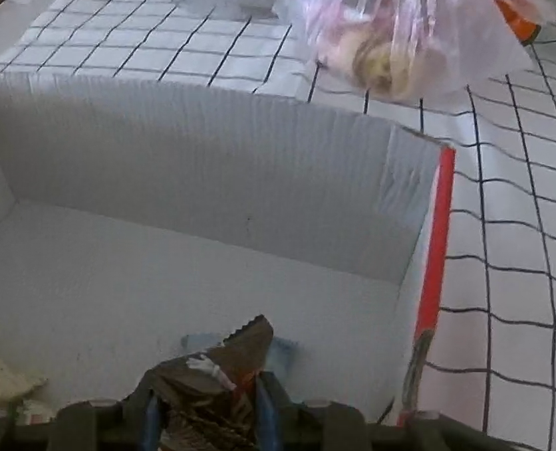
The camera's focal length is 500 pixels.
the point at x=178, y=311 depth (from camera) (inches) = 10
camera-nearest of the point at x=102, y=311 and the point at x=312, y=420 = point at x=312, y=420
Euclidean the point at x=312, y=420–the point at x=178, y=311 (inches) = 7
the point at x=376, y=238 z-depth (inches) = 10
the point at x=382, y=392 → the point at x=4, y=283 length (inches) = 9
